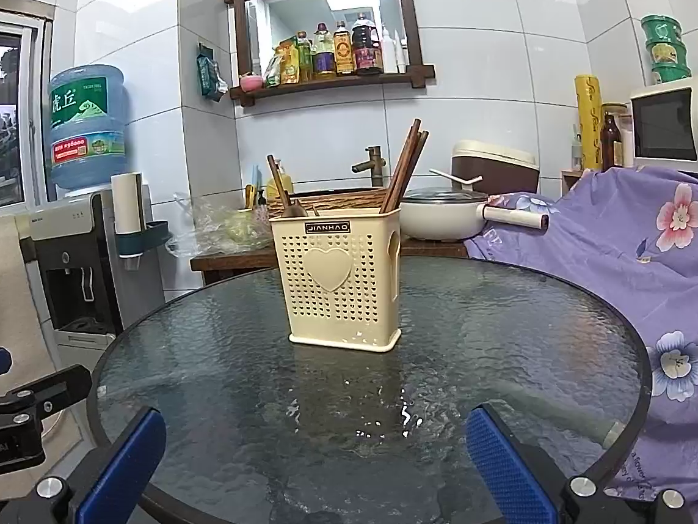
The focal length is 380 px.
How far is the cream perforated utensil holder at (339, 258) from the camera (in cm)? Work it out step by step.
True span ≈ 16.0 cm
Edges: (335, 210), (335, 347)
Span in pixels = 347 - 210 = 137 px
Depth = focal length * true span / span in pixels = 380 * 16.0 / 137 = 44.4 cm
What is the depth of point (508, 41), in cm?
104.3
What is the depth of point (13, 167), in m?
0.910
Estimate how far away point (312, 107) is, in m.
1.307
